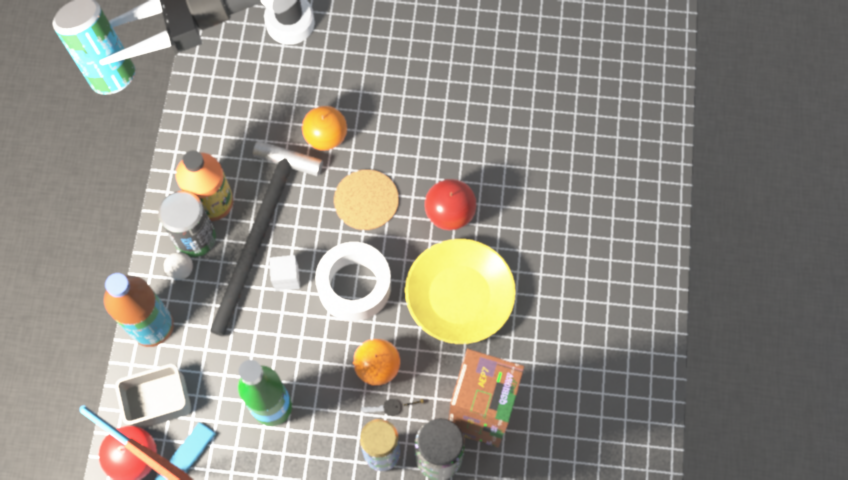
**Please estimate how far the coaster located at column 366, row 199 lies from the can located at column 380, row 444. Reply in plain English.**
Straight-line distance, the coaster located at column 366, row 199 to the can located at column 380, row 444: 0.44 meters.

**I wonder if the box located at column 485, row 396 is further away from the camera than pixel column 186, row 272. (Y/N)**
N

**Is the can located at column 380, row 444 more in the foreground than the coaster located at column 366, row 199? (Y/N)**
Y

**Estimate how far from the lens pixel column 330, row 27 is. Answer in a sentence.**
The scene depth at pixel column 330, row 27 is 1.89 meters.

